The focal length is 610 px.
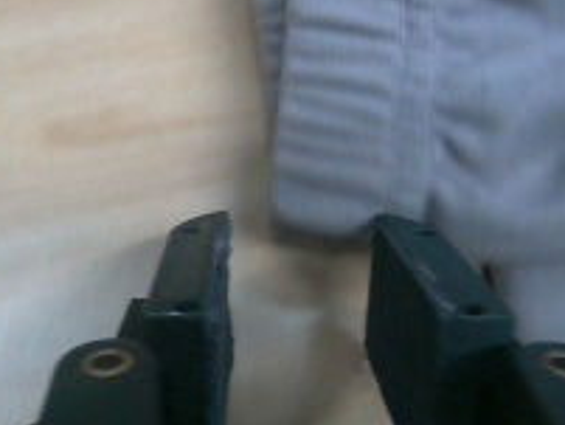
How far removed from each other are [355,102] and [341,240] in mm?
25

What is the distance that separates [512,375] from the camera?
6.9 centimetres

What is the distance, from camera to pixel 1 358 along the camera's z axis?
0.329 ft

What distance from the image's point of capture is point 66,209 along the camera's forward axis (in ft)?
0.382

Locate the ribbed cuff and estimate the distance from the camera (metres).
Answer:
(338, 91), 0.113 metres

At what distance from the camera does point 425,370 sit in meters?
0.075

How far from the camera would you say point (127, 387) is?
2.58 inches

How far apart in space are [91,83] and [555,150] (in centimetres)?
9.6

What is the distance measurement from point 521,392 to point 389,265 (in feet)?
0.089

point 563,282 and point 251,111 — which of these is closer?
point 563,282

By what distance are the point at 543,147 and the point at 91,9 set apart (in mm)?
104

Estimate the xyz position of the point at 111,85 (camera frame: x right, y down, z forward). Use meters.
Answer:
(-0.038, -0.028, 0.133)

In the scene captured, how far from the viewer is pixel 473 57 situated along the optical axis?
133 millimetres

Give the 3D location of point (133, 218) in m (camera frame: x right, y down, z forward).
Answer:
(-0.029, 0.001, 0.118)

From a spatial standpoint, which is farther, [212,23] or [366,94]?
[212,23]

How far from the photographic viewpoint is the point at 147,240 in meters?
0.116

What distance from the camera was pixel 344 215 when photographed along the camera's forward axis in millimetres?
104

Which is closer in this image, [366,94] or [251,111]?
[366,94]
